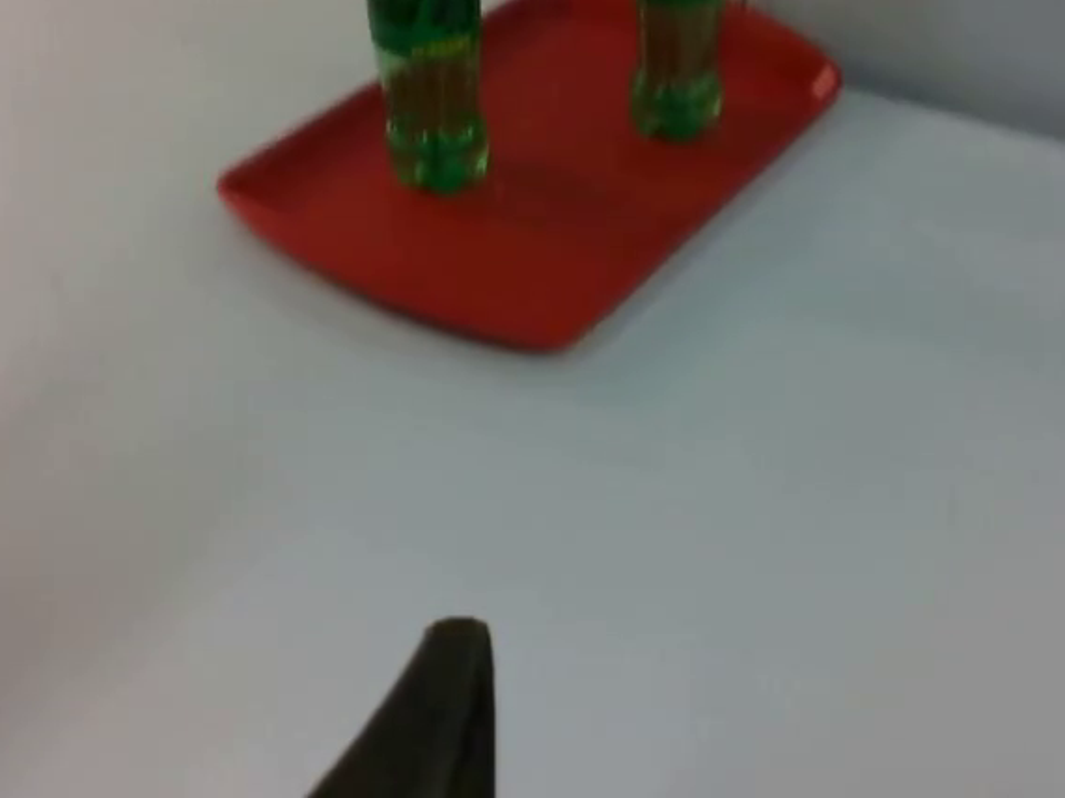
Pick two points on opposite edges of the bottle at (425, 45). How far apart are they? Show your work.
Actual size ≈ 5.6 cm
Opposite edges: (376, 49), (479, 42)
Size in the image = √((479 − 376)² + (49 − 42)²) = 103 px
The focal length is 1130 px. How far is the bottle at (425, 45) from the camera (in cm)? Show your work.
Depth = focal length × actual size / size in the image = 1130 × 5.6 / 103 = 61.4 cm
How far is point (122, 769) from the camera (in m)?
0.429
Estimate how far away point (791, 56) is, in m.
0.770
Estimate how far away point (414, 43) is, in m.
0.613
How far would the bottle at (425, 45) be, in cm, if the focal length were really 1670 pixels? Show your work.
Depth = focal length × actual size / size in the image = 1670 × 5.6 / 103 = 90.8 cm
